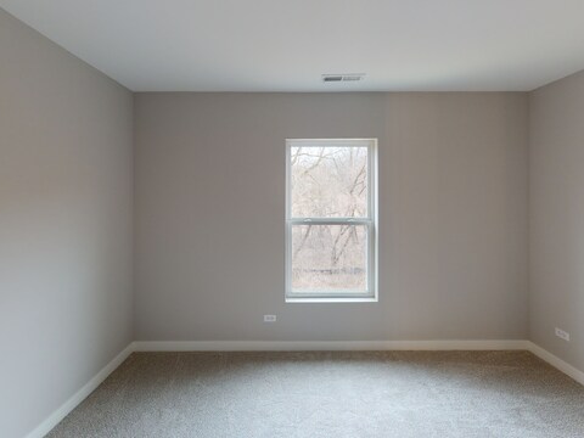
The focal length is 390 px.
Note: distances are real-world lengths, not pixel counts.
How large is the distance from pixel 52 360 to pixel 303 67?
106 inches

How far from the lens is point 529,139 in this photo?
12.3 feet

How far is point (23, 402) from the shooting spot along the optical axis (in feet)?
7.54

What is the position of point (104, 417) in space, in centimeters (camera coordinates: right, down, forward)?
(-126, 134, 265)

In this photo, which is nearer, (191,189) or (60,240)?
(60,240)

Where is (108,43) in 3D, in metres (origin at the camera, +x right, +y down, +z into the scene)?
(-1.19, -1.14, 2.55)

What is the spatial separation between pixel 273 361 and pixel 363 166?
2034 millimetres

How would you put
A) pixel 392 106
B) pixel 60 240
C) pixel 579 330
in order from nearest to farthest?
pixel 60 240 < pixel 579 330 < pixel 392 106

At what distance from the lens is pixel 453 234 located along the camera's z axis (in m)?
3.78

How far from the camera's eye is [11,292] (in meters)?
2.19

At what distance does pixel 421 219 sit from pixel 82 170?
9.65 feet

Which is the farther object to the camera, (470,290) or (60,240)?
(470,290)

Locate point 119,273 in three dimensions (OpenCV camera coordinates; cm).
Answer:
(-154, 48, 352)

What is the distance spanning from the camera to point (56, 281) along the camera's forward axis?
2608mm

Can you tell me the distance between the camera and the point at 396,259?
12.4ft

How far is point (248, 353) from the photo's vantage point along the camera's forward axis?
3.71 m

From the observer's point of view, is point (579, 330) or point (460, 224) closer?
point (579, 330)

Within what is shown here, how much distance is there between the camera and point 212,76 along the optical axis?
3223 mm

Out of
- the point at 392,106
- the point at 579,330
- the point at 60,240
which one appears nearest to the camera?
the point at 60,240

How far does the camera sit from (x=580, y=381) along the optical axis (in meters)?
3.13

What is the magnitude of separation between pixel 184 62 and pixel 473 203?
286 cm

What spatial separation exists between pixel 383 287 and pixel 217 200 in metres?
1.81

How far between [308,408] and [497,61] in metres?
2.87
